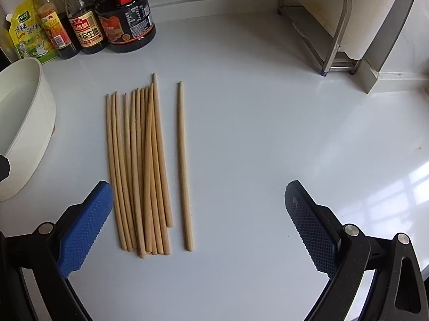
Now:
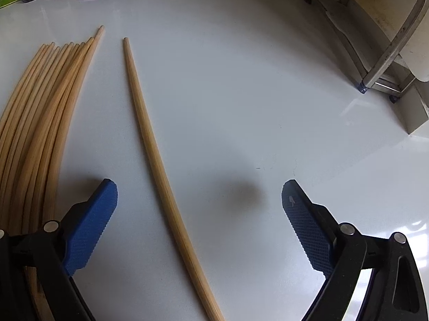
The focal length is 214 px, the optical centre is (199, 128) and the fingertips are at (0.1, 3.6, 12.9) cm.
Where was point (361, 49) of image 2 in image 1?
[320, 44]
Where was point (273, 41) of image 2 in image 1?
[257, 58]
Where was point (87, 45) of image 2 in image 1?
[151, 90]
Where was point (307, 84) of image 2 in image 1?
[283, 82]
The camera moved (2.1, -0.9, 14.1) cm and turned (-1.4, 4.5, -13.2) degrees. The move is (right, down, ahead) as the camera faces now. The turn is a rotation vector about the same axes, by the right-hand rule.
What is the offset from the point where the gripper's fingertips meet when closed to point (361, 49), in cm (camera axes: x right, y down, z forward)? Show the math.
In image 1: (320, 44)
Lens distortion: too large to triangulate
Estimated depth ~ 19.5 cm
Right of the camera ~ 20.2 cm
Down from the camera ~ -9.9 cm
From the fingertips = (right, down, depth) - fingertips = (20.2, -9.9, 19.5) - (0.1, 3.6, 12.9) = (20.1, -13.5, 6.6) cm
Between the fingers? no
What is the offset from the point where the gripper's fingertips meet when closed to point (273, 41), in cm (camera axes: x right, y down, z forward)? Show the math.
In image 1: (257, 58)
Lens distortion: too large to triangulate
Estimated depth ~ 20.7 cm
Right of the camera ~ 8.0 cm
Down from the camera ~ -9.5 cm
From the fingertips = (right, down, depth) - fingertips = (8.0, -9.5, 20.7) - (0.1, 3.6, 12.9) = (7.9, -13.1, 7.8) cm
Between the fingers? no
